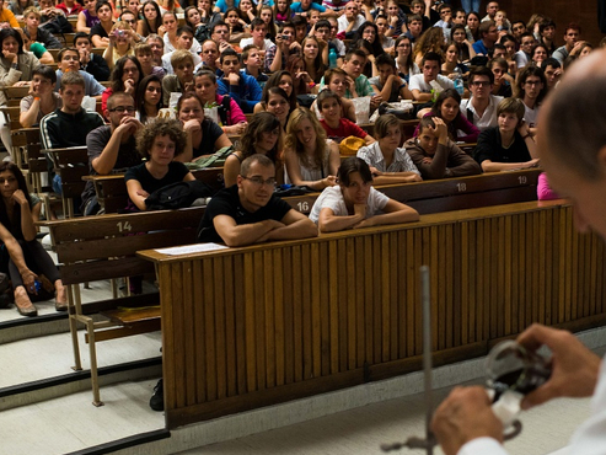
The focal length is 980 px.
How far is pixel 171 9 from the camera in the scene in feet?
41.5

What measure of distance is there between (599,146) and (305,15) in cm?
1147

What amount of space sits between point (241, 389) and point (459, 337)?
1.30m

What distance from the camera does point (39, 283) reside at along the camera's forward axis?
5929mm

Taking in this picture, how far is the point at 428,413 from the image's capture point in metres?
1.18

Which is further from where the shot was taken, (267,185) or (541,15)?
(541,15)

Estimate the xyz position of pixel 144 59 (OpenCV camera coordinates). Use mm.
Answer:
(-1331, -1413, 8341)

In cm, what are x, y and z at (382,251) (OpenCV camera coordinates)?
(40, 12, 488)

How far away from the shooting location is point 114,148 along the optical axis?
6040mm

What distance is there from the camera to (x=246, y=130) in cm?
586

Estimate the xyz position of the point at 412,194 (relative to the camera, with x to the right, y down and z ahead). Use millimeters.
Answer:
(642, -191, 5721)

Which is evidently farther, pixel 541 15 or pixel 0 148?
pixel 541 15

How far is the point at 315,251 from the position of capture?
469cm

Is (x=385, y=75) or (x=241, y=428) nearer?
(x=241, y=428)

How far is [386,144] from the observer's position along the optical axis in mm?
6139

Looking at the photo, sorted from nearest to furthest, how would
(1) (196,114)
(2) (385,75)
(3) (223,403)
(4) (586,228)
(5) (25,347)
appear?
1. (4) (586,228)
2. (3) (223,403)
3. (5) (25,347)
4. (1) (196,114)
5. (2) (385,75)

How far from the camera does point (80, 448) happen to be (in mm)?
4310

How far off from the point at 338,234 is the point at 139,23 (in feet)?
22.5

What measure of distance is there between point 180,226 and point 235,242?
722mm

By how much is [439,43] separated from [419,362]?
577 cm

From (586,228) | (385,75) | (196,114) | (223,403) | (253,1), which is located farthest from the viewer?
(253,1)

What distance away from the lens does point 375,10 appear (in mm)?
13144

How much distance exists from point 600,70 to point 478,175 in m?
5.35
